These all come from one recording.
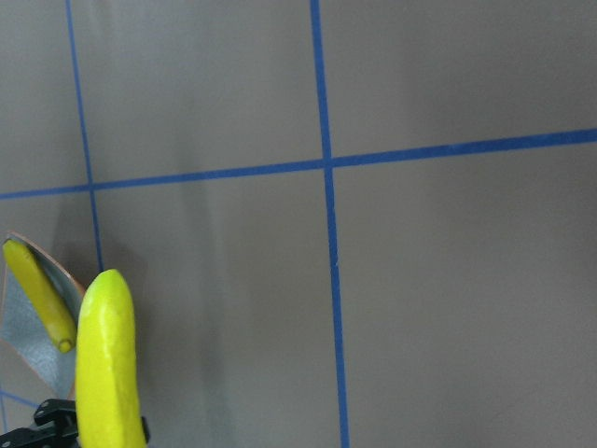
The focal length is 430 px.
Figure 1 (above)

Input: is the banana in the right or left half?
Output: left
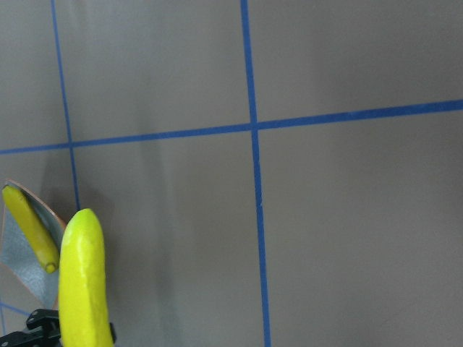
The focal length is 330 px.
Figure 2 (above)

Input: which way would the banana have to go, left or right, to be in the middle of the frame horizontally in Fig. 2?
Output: right
